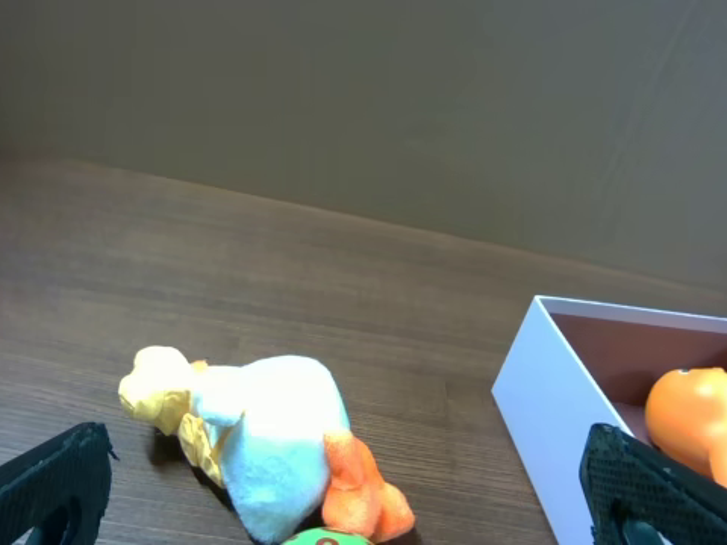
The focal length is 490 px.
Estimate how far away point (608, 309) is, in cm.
34.6
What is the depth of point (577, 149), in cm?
56.9
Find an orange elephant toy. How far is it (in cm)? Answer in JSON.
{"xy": [367, 509], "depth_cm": 24.1}
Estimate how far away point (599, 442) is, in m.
0.09
